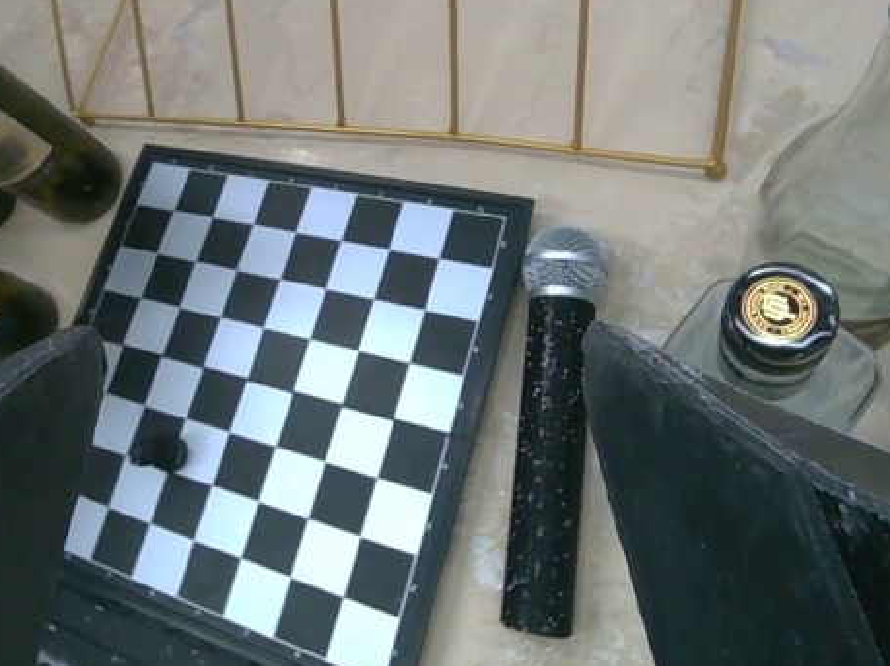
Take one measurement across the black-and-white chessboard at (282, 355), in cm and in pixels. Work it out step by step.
True size ≈ 31.5 cm
Opposite edges: (208, 643), (330, 171)
Apparent size = sqrt((330 - 208)^2 + (643 - 171)^2) = 488 px
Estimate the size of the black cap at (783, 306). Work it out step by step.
True size ≈ 3.1 cm
Opposite edges: (762, 372), (797, 267)
Apparent size = sqrt((797 - 762)^2 + (372 - 267)^2) = 111 px
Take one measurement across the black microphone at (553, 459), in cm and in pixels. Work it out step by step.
True size ≈ 22.3 cm
Opposite edges: (542, 635), (568, 228)
Apparent size = sqrt((568 - 542)^2 + (635 - 228)^2) = 408 px
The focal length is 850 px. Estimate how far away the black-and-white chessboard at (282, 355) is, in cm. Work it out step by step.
Depth = focal length * true size / apparent size = 850 * 31.5 / 488 = 54.9 cm
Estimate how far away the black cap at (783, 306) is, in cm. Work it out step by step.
Depth = focal length * true size / apparent size = 850 * 3.1 / 111 = 23.7 cm
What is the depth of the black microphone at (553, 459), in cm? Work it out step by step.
Depth = focal length * true size / apparent size = 850 * 22.3 / 408 = 46.5 cm
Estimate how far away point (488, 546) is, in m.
0.49
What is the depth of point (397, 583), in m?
0.48
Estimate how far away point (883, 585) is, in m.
0.07
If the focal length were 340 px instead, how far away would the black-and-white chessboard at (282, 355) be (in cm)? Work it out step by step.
Depth = focal length * true size / apparent size = 340 * 31.5 / 488 = 21.9 cm
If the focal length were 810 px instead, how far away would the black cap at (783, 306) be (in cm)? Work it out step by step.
Depth = focal length * true size / apparent size = 810 * 3.1 / 111 = 22.6 cm
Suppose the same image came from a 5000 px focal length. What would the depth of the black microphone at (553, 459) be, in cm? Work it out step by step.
Depth = focal length * true size / apparent size = 5000 * 22.3 / 408 = 273.3 cm
